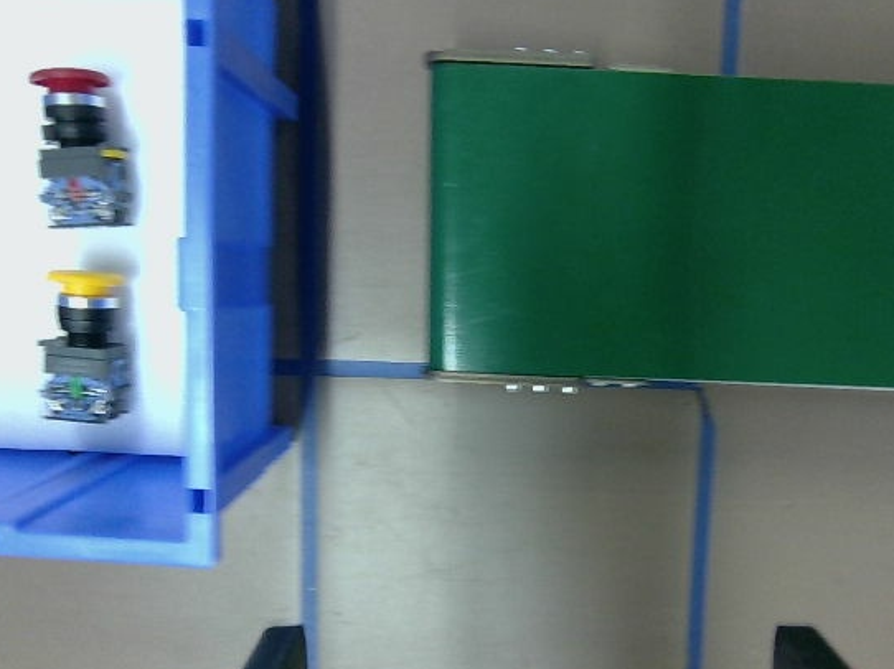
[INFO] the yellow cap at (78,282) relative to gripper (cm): left by 22.5 / up by 7.4 / forward by 24.1
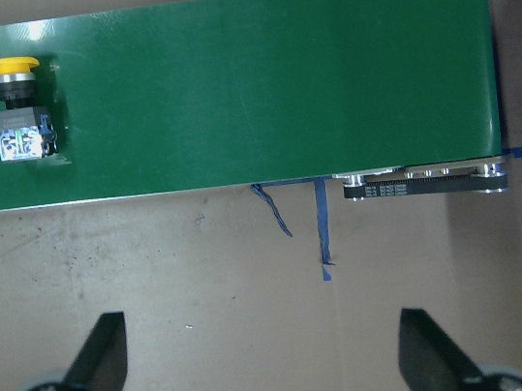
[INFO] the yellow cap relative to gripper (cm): left by 18.3 / up by 10.8 / forward by 20.3
